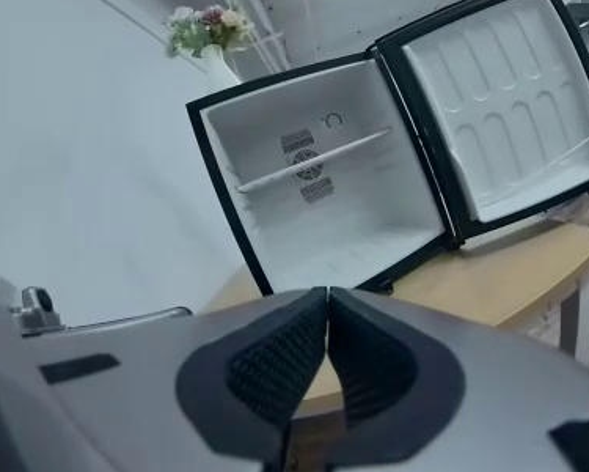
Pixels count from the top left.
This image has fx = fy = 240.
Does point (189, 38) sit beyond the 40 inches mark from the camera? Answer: no
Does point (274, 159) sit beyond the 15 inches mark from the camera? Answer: yes
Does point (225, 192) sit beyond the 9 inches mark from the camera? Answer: yes
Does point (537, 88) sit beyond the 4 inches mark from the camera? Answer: yes
